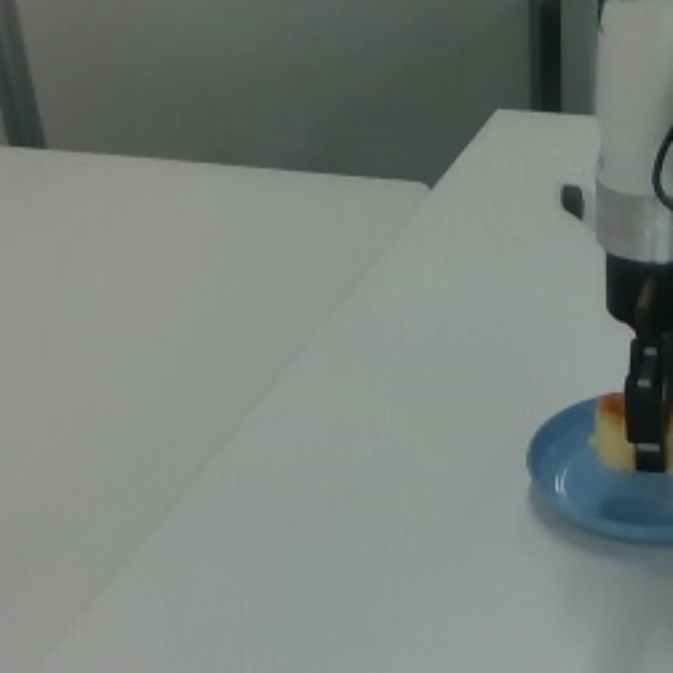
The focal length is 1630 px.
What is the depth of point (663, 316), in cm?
112.9
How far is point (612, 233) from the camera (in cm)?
110.5
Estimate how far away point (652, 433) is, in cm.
116.9
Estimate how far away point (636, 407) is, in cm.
114.7
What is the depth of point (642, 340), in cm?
114.3
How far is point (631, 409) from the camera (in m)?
1.151
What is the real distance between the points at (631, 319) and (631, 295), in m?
0.019
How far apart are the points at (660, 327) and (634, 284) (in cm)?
3.7
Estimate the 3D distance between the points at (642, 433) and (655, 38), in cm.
28.3
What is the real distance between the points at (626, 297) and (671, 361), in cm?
6.4
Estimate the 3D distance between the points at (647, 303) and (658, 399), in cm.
6.7
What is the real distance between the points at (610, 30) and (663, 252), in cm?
15.0
